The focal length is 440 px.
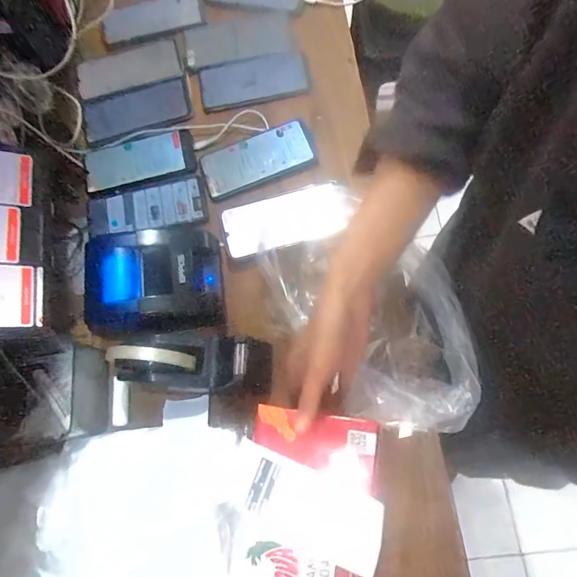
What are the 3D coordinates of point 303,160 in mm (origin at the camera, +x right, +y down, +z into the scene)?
(20, -177, 604)

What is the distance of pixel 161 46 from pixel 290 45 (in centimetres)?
20.6

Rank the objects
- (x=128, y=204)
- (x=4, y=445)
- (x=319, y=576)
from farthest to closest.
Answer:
(x=128, y=204), (x=4, y=445), (x=319, y=576)

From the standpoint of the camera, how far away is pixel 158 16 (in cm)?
72.1

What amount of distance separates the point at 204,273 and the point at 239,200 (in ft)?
0.432

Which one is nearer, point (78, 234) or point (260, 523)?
point (260, 523)

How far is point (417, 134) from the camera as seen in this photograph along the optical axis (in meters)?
0.344

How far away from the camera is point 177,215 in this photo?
598 mm

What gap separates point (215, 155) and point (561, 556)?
1.250 metres

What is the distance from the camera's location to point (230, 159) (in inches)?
24.58

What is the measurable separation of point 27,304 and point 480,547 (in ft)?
3.964

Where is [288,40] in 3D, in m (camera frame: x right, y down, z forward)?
(-0.001, -0.405, 0.715)

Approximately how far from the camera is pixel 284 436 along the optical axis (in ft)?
1.285

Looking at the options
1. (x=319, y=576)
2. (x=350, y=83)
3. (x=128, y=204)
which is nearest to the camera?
(x=319, y=576)

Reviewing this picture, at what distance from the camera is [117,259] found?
51.2 cm

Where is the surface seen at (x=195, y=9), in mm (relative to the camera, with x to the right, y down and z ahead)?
(-151, -453, 711)

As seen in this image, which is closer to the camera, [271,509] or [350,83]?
[271,509]

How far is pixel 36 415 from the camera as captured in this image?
0.532 meters

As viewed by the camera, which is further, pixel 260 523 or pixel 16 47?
pixel 16 47

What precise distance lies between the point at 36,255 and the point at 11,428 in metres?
0.213

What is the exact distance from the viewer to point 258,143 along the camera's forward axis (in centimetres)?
62.5

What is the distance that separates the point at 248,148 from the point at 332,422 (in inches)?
15.99

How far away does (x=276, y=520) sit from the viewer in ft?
1.203
